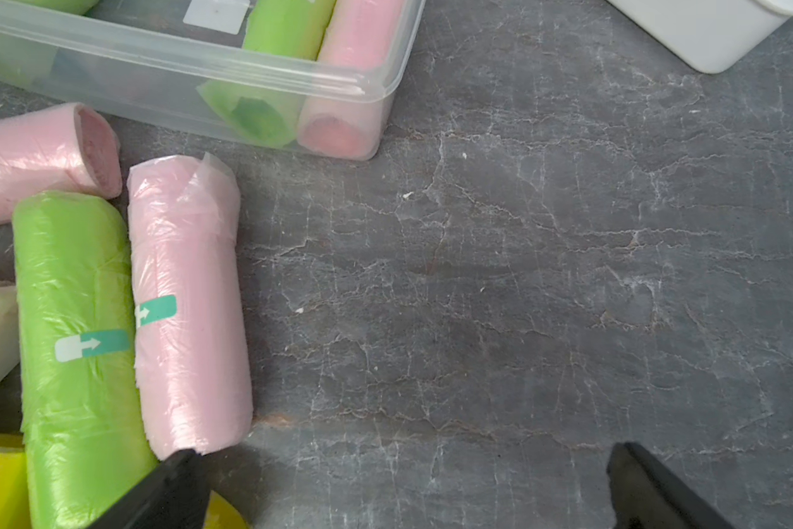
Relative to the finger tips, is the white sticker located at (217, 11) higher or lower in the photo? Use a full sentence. The white sticker located at (217, 11) is higher in the photo.
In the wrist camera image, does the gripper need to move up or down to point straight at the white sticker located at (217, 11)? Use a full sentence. In my own camera frame, to point at the white sticker located at (217, 11) I have to go up.
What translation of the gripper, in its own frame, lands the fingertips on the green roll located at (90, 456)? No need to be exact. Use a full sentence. Using the gripper's own axes, the move from the fingertips to the green roll located at (90, 456) is 5 in left, 3 in down and 2 in forward.
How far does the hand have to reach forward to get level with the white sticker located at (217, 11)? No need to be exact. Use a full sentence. The forward distance from the fingertips along the gripper's axis to the white sticker located at (217, 11) is 11 in.
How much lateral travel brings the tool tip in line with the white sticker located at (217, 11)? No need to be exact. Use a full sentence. The sideways correction needed to align the end effector with the white sticker located at (217, 11) is 5 in left.
